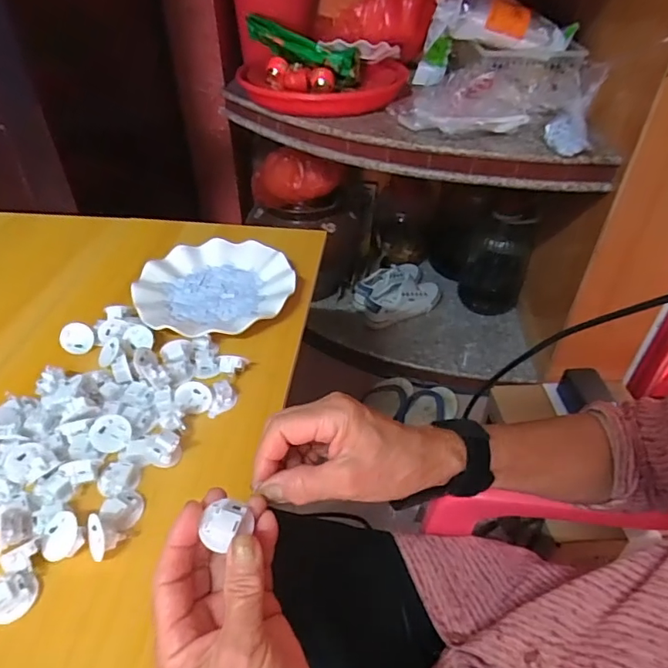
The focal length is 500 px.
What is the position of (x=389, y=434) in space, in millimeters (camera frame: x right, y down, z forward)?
(37, 67, 333)

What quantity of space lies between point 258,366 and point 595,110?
2.605ft

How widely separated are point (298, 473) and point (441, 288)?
115.7 centimetres

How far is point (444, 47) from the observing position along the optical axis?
1074mm

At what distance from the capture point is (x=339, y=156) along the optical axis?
3.202ft

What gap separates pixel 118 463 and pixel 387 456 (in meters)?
0.23

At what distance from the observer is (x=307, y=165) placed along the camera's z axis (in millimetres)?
1155

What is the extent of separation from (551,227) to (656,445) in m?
0.87

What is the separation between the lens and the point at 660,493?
40.1 cm

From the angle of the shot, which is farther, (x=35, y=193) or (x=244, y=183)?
(x=244, y=183)

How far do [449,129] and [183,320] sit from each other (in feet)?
1.93

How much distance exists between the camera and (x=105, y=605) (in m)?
0.35

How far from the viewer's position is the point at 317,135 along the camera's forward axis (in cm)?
97.5

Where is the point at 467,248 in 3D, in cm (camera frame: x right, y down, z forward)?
(36.9, -23.5, 138.7)

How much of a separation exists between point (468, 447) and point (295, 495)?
0.413 ft

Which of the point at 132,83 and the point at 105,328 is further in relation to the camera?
the point at 132,83

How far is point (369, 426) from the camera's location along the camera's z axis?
1.078ft

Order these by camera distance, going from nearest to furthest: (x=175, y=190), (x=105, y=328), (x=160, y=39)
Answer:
(x=105, y=328), (x=160, y=39), (x=175, y=190)

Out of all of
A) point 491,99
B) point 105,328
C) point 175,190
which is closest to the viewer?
point 105,328

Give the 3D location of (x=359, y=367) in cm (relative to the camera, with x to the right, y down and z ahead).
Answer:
(6.5, 8.4, 126.7)

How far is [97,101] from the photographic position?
1.11 metres

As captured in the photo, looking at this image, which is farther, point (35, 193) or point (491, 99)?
point (491, 99)

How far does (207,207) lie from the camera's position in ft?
4.33
